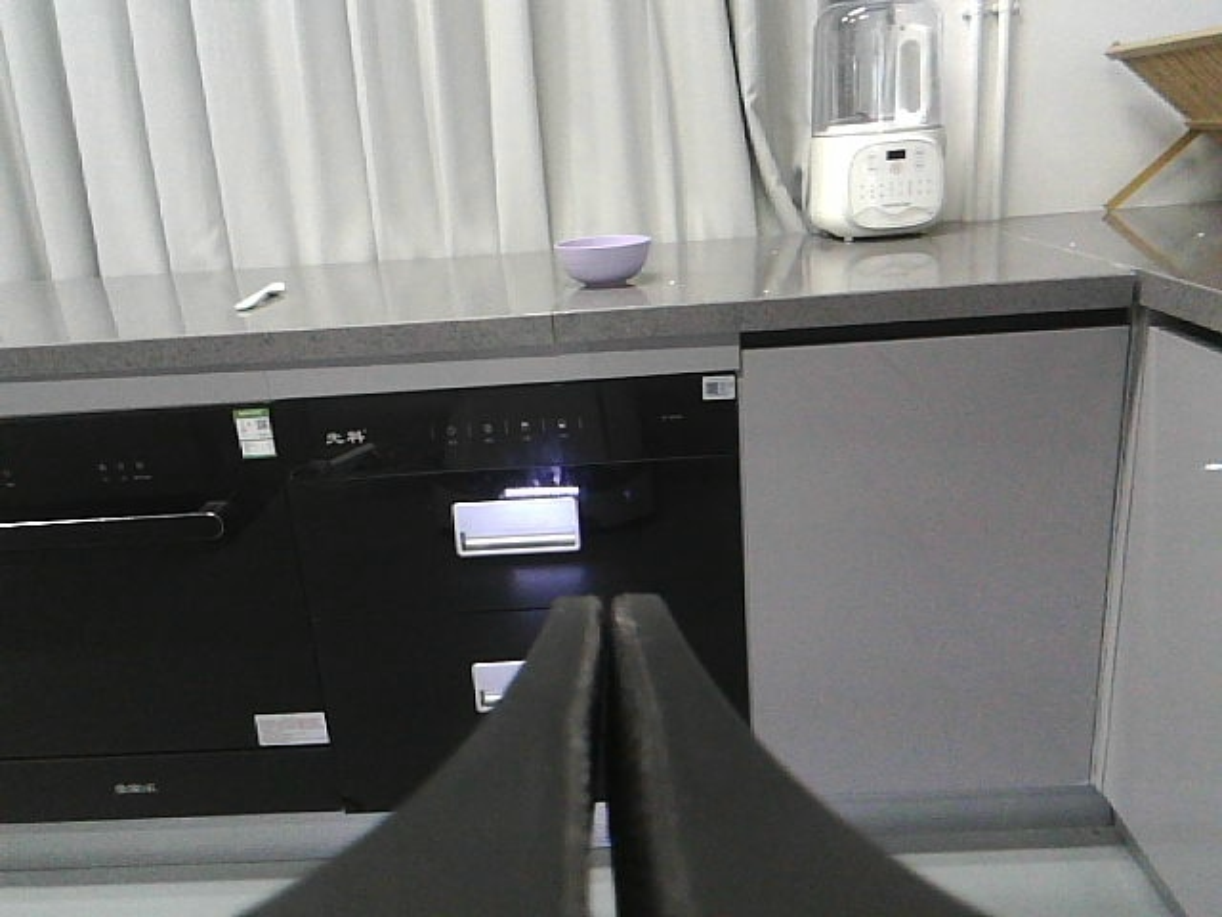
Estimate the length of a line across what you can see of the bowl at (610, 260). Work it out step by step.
Actual size: about 11.3 cm
Endpoints: (560, 260), (644, 260)
Size in the image = 644 - 560 = 84 px
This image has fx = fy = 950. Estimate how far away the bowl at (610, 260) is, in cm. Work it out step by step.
Depth = focal length * actual size / size in the image = 950 * 11.3 / 84 = 127.8 cm
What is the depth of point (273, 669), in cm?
132.3
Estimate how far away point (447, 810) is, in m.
0.071
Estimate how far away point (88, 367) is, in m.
1.186
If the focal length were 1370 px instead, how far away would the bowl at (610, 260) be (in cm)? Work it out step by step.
Depth = focal length * actual size / size in the image = 1370 * 11.3 / 84 = 184.3 cm
